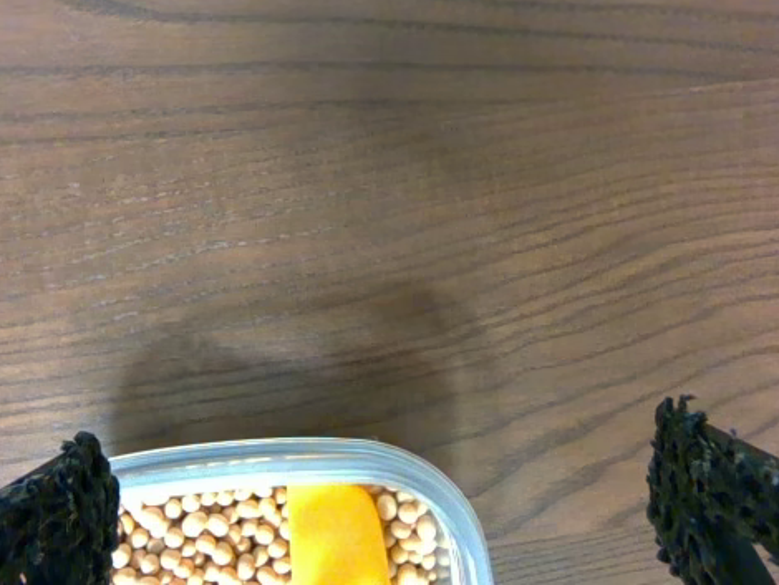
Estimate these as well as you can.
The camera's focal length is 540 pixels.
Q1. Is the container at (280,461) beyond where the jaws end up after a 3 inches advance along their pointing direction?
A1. No

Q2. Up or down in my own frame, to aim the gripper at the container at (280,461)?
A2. down

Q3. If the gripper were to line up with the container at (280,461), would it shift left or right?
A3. left

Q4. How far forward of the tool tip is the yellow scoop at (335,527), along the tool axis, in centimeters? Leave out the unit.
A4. 5.1

